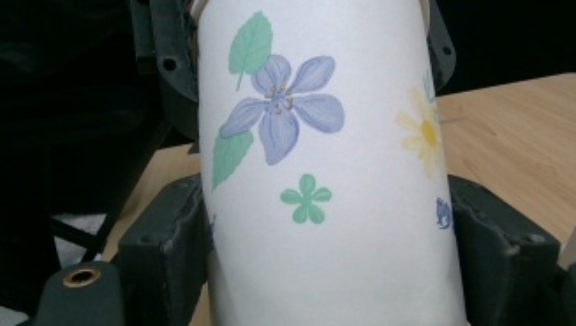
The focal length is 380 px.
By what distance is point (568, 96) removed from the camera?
0.465 meters

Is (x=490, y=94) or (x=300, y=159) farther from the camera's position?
(x=490, y=94)

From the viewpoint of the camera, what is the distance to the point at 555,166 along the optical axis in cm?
34.6

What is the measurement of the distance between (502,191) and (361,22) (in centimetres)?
30.8

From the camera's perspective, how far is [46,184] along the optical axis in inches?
15.12

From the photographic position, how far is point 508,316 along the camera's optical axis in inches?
2.56

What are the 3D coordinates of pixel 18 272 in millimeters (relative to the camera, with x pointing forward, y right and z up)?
(391, -281, -114)

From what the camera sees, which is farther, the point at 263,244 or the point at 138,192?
the point at 138,192

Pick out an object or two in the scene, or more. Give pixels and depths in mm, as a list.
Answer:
- cup (321, 147): 69 mm

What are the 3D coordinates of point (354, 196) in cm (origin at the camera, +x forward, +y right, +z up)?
(6.6, 1.2, -0.6)

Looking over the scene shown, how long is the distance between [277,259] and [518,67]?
3.457ft

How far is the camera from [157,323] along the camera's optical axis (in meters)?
0.066

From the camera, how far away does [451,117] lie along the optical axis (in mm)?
459

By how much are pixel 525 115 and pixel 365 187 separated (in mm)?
455

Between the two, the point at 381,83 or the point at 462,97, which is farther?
the point at 462,97

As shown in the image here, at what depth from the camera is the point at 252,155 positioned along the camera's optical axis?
0.072 metres

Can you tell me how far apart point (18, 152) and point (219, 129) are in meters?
0.329

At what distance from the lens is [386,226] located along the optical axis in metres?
0.065
